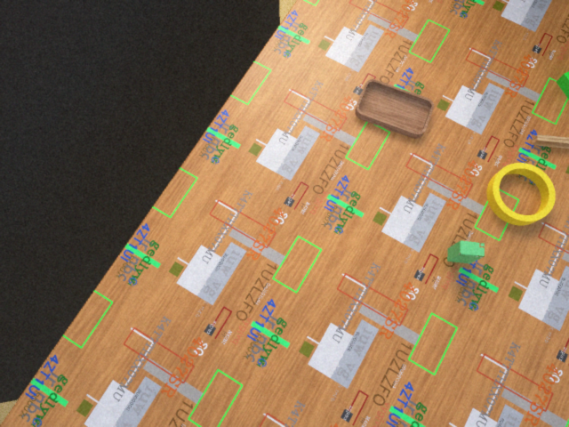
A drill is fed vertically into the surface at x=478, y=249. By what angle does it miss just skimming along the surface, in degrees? 90
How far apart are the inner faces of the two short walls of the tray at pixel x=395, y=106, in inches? 4.3
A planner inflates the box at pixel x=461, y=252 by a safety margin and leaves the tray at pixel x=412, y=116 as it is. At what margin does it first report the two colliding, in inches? 7.3
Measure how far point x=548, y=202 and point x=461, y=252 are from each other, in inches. 6.9
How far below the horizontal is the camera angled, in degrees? 74
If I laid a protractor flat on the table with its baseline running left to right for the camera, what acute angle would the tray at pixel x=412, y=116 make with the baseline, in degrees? 22
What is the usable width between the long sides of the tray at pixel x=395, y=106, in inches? 2.4
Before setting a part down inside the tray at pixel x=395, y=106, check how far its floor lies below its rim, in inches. 0.5
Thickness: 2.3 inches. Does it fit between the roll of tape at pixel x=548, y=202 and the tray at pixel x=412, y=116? Yep
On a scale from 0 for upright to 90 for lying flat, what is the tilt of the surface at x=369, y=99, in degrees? 89
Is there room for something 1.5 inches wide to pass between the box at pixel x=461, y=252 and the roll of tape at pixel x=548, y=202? Yep
